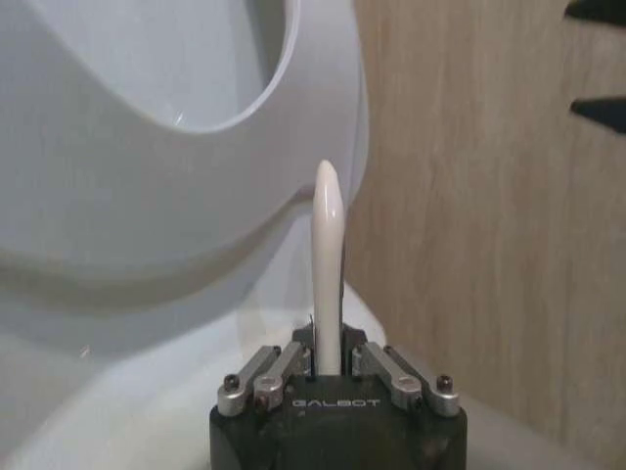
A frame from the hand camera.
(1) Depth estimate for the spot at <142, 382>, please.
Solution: Around 7.8 in.
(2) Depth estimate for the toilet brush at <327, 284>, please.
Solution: Around 7.2 in.
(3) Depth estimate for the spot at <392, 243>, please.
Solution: Around 24.3 in.
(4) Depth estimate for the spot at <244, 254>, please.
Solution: Around 10.1 in.
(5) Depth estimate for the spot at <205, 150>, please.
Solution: Around 8.0 in.
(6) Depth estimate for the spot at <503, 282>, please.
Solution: Around 20.0 in.
